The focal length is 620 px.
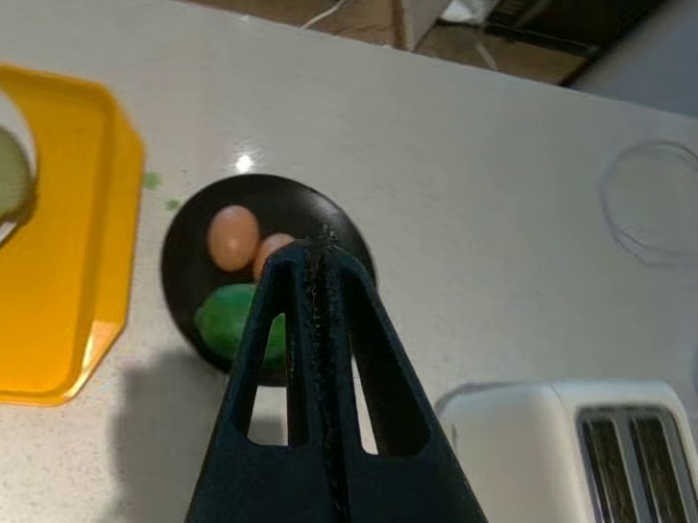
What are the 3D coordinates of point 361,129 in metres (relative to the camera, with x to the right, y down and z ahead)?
(0.010, -0.140, 0.683)

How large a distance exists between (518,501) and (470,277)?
0.258 meters

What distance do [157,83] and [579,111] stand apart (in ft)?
1.735

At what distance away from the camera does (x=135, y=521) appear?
1.466ft

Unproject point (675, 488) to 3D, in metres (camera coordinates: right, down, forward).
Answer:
(0.227, 0.161, 0.470)

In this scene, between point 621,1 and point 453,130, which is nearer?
point 453,130

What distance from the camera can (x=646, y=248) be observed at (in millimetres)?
795

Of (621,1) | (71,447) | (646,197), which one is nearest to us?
(71,447)

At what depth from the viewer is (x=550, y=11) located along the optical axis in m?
2.137

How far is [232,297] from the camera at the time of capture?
482 millimetres

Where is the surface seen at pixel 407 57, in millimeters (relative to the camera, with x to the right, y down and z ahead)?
(63, -234, 750)

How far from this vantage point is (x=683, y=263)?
811 millimetres

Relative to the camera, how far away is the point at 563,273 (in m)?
0.724

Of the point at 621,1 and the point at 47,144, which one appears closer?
the point at 47,144

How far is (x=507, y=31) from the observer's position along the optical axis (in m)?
2.210

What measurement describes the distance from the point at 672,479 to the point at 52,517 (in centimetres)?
44.7

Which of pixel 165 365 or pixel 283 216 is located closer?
pixel 165 365

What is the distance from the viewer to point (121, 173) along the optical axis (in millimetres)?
516

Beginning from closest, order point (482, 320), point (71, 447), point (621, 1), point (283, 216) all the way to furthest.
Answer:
point (71, 447)
point (283, 216)
point (482, 320)
point (621, 1)

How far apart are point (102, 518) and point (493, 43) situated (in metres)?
2.145

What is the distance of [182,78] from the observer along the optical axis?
613mm

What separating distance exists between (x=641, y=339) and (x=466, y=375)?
22.9 cm
